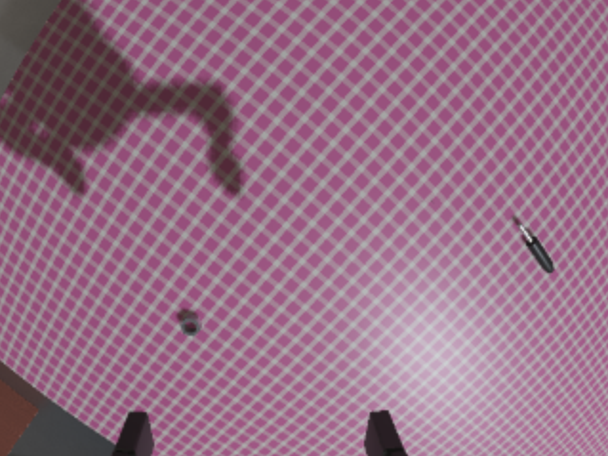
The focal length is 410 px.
If I'm looking through this camera, how far away is the point at (x=536, y=136) in m? Roughly is fine. Tell me briefly.
Answer:
Looks like 0.25 m.
Which of the two, the plug seen at (x=538, y=250) or the point at (x=307, y=449), is further from the camera? Answer in a sentence.
Answer:
I think the point at (x=307, y=449).
Need depth of the nut seen at (x=191, y=319) from the camera. Give it in m. Roughly is fine. Answer in a sentence.
Answer:
The depth is 0.26 m.
Guess how far the point at (x=323, y=124) is from the lens. Give it in m. Roughly is fine. Tell me briefly.
Answer:
Estimated at 0.24 m.
I'd like the distance from the camera to the point at (x=597, y=416). Give it in m. Roughly is fine. Tell me briefly.
Answer:
Roughly 0.32 m.
Given 0.1 m, is the point at (x=372, y=140) nearer the camera than that?
Answer:
No.
Determine whether the point at (x=284, y=336) is located at a distance greater than 0.2 m from the camera.
Answer:
Yes.
Judging from the image, how far is the nut seen at (x=191, y=319) from the plug seen at (x=538, y=250) in m? Roughly is fine. Tell me briefly.
Answer:
0.25 m
